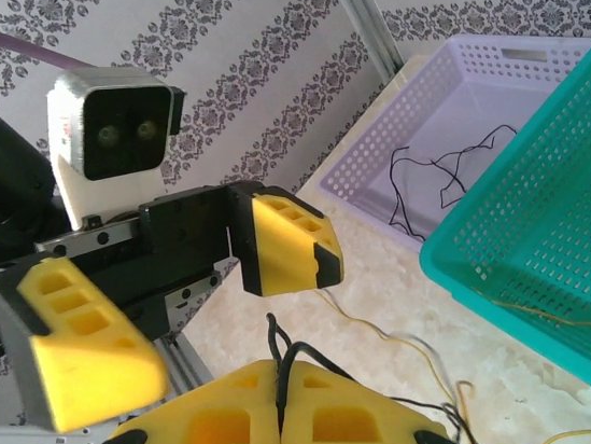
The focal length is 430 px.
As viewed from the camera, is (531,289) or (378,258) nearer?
(531,289)

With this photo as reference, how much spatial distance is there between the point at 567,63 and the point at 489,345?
381 mm

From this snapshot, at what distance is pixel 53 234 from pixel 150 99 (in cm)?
10.7

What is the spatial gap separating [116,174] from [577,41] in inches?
22.99

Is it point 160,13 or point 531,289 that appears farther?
point 160,13

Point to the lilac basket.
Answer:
[495,68]

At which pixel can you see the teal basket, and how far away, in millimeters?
(538, 219), 498 millimeters

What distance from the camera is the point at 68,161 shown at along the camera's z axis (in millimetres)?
178

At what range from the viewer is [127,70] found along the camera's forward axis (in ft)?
0.60

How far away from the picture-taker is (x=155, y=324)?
0.21m

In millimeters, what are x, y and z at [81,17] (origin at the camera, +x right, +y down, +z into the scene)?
(-299, -285, 576)

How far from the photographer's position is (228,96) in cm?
73.8

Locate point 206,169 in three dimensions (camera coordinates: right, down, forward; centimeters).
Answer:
(-16.1, -9.4, 75.9)

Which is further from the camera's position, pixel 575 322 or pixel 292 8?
pixel 292 8

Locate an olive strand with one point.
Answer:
[538, 311]

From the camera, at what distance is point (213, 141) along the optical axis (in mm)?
750

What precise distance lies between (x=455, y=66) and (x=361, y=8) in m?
0.23

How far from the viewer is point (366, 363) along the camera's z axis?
1.726 feet

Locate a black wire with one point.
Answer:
(439, 164)

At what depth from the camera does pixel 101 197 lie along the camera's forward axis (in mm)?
201

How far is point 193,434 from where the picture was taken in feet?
0.23
